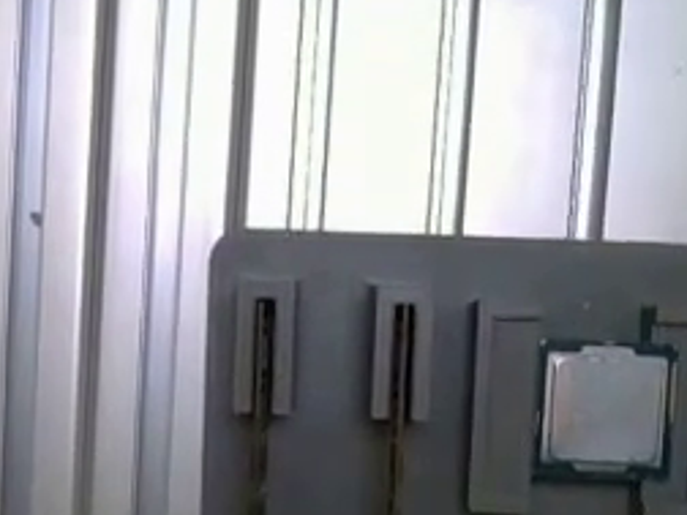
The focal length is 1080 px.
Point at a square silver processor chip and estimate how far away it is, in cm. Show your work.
Location: (606, 391)
Opposite edges: (602, 475), (609, 344)
Size in the image = √((609 − 602)² + (475 − 344)²) = 131 px
Physical size ≈ 3.5 cm
Depth = focal length × physical size / size in the image = 1080 × 3.5 / 131 = 28.9 cm
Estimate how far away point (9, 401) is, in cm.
31.0
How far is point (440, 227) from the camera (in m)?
0.299
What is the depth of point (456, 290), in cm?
29.2
